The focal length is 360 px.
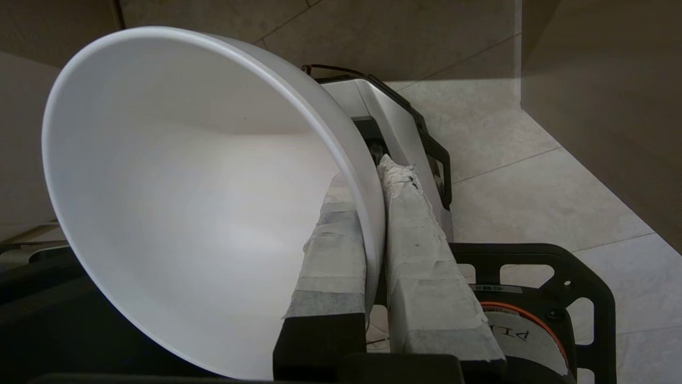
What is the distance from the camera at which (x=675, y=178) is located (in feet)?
0.91

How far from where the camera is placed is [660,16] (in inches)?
11.46

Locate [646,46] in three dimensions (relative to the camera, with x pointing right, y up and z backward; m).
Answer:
(0.272, 0.129, -0.313)

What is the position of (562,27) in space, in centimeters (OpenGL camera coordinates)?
(35.0, 25.9, -55.7)

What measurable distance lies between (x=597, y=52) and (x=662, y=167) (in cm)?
19.7

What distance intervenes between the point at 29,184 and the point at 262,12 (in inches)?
33.38

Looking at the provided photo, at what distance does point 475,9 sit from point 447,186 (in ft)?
1.58

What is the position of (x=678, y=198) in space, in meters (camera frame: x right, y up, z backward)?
(0.265, -0.005, -0.275)

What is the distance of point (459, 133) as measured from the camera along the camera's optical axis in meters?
1.08

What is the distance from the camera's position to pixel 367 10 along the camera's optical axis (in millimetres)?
1032

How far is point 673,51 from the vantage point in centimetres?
27.5

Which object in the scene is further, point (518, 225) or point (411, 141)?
point (518, 225)

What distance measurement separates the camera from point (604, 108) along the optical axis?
407 millimetres

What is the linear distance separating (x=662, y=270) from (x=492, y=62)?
2.657 feet

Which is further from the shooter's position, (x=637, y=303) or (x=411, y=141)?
(x=637, y=303)

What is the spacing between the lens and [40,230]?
3.466ft

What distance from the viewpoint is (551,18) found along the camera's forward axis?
0.63 meters

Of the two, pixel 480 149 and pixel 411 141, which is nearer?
pixel 411 141

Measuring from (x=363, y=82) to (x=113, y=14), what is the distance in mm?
961

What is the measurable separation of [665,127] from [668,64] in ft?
0.16

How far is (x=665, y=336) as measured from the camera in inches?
44.35
